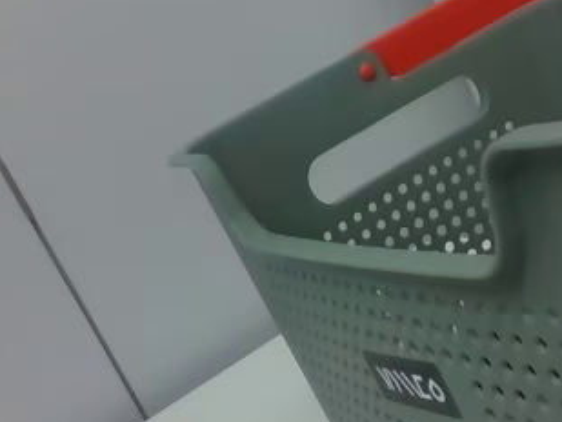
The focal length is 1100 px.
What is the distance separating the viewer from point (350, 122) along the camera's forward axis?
21.96 inches

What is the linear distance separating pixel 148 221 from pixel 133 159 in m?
0.046

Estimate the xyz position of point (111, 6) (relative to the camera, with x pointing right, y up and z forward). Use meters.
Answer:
(-0.118, 0.143, 0.789)

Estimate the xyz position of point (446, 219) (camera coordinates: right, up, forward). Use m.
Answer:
(0.088, -0.004, 0.581)

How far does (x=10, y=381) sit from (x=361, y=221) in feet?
1.097

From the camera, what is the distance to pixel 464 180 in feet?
1.914

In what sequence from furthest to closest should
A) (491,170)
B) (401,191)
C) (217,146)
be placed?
(401,191) > (217,146) > (491,170)

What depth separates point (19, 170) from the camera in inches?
30.40

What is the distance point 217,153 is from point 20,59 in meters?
0.305

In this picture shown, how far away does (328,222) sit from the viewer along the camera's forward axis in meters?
0.558

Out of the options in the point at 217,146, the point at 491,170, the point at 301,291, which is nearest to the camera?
the point at 491,170

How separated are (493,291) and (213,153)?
0.235 m

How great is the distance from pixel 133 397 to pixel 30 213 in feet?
0.511

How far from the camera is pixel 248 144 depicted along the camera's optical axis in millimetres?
523

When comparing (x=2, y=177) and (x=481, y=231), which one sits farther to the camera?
(x=2, y=177)

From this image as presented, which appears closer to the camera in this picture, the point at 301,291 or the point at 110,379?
the point at 301,291

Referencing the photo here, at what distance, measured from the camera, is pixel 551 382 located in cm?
30.0

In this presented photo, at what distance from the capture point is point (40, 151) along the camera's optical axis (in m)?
0.777

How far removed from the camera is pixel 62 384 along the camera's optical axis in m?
0.795

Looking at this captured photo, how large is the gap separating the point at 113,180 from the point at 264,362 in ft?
0.557

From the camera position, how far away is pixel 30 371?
785 millimetres

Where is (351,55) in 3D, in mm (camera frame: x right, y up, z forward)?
(36, 79, 560)

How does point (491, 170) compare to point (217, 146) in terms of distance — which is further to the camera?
point (217, 146)
